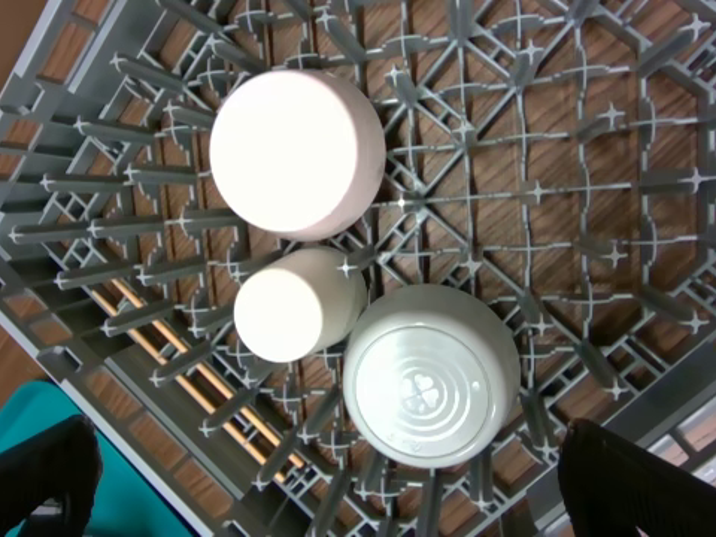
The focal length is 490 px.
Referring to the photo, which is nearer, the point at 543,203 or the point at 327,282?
the point at 327,282

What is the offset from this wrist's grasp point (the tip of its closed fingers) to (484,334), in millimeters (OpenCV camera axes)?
(81, 5, 198)

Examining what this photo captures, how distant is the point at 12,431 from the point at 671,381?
0.61 meters

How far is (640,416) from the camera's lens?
13.01 inches

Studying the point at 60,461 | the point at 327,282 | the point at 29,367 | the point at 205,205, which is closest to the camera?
the point at 60,461

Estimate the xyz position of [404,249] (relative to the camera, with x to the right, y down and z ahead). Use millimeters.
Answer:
(35, -14, 372)

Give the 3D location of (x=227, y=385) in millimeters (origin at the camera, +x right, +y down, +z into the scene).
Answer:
(-115, 103, 420)

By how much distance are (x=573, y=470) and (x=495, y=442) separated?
0.31 m

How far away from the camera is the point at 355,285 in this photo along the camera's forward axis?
0.33m

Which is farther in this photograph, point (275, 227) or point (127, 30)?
point (127, 30)

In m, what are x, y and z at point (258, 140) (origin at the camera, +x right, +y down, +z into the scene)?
(-0.062, -0.080, 0.299)

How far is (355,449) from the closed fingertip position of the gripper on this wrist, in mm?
333

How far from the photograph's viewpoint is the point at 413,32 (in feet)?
1.14

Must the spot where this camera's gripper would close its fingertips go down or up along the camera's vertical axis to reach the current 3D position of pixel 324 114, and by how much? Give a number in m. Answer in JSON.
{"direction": "up", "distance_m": 0.127}

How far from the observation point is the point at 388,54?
0.35 meters

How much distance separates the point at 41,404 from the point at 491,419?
1.498 ft

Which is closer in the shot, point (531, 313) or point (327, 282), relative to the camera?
point (327, 282)

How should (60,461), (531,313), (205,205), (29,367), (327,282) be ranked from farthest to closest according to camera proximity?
1. (29,367)
2. (205,205)
3. (531,313)
4. (327,282)
5. (60,461)

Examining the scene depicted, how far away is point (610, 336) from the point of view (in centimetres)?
35.4

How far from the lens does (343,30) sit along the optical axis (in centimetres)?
31.5

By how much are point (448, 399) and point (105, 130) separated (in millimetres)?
322

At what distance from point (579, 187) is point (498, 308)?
10.1cm

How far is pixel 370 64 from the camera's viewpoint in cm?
35.6

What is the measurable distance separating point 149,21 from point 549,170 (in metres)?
0.33

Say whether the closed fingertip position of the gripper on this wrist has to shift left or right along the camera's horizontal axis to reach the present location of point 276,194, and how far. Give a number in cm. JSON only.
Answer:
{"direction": "left", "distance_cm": 4.5}

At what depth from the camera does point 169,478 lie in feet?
1.14

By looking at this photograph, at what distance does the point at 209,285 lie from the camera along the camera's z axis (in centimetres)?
41.9
